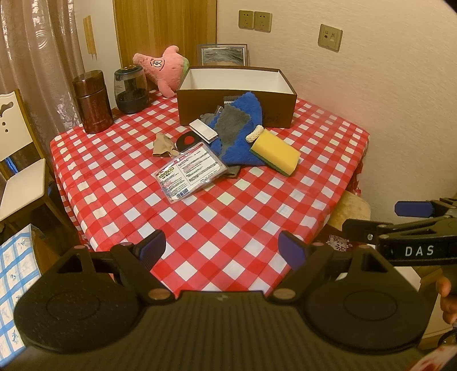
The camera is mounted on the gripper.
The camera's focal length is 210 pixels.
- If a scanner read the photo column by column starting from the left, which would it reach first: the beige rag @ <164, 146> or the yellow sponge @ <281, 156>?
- The beige rag
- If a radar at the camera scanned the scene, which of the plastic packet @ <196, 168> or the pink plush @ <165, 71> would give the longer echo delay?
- The pink plush
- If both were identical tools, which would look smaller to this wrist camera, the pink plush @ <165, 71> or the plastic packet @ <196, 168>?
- The pink plush
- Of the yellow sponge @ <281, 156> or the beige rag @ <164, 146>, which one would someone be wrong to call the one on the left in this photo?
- The yellow sponge
